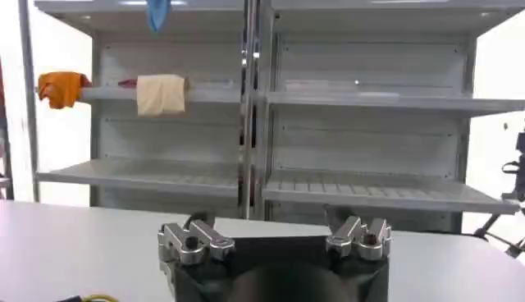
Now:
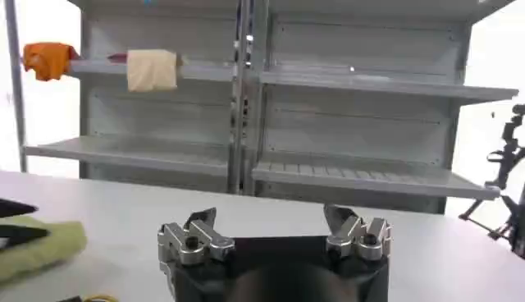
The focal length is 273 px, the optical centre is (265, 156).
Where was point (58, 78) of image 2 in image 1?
[71, 105]
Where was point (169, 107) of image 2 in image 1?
[177, 129]
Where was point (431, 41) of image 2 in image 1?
[435, 55]
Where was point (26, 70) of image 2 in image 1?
[41, 99]
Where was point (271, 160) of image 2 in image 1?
[281, 179]
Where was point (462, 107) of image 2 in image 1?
[472, 119]
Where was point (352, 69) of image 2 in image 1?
[357, 82]
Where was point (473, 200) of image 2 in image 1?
[490, 215]
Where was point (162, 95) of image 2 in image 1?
[171, 118]
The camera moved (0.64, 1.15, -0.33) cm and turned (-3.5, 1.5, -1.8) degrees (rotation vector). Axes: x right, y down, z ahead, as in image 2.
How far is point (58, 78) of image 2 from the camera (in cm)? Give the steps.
Match in image 1: (71, 105)
Lens distortion: small
With the camera's turn undone = (71, 105) rotated by (3.5, -1.5, 1.8) degrees = (59, 80)
Shift in y = 80 - 78 = 2 px, too small to triangulate
Depth by eye: about 106.0 cm
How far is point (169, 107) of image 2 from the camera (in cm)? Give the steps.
Match in image 1: (177, 129)
Lens distortion: small
With the camera's turn undone = (177, 129) rotated by (3.5, -1.5, 1.8) degrees = (169, 109)
Shift in y = 109 - 107 = 2 px, too small to triangulate
Depth by eye: about 143.1 cm
